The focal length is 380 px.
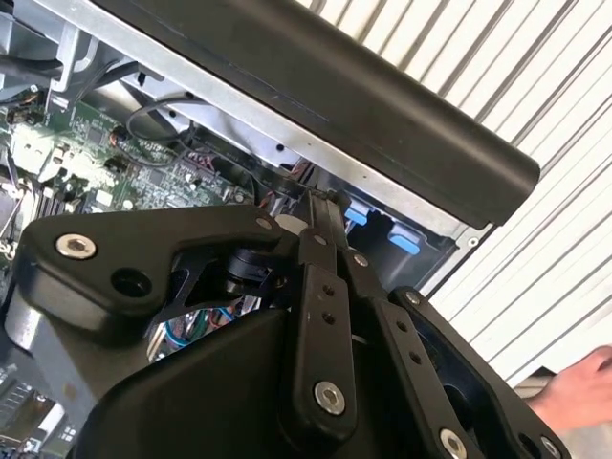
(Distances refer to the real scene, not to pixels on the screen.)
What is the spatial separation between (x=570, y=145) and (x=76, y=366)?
0.371m

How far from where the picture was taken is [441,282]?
19.0 centimetres

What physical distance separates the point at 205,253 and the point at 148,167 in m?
0.262

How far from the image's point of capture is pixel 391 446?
0.230 feet

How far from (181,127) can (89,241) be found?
0.269m

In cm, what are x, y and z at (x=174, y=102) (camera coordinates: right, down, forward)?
(-7.7, -7.4, 22.2)

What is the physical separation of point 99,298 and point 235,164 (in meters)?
0.269

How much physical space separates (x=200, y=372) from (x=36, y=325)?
0.103ft

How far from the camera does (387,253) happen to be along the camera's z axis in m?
0.244

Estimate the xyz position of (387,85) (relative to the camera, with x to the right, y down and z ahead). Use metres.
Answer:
(0.033, -0.057, 0.150)

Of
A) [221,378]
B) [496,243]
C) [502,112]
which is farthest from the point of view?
[496,243]

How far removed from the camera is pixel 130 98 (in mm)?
315

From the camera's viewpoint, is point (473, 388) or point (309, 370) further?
point (473, 388)

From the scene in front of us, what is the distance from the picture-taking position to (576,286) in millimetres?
377

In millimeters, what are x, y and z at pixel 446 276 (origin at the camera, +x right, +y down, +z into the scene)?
(71, 25, 189)

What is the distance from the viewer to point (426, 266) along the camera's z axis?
0.659 feet

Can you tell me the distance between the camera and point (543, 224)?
0.347m

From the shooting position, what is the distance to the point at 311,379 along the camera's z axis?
6.7 cm

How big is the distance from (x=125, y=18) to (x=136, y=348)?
13.0 centimetres

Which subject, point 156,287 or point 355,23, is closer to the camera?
point 156,287

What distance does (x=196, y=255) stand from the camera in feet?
0.311

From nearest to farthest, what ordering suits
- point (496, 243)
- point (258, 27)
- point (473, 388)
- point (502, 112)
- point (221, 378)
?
point (221, 378) < point (473, 388) < point (258, 27) < point (502, 112) < point (496, 243)

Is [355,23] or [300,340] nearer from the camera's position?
[300,340]
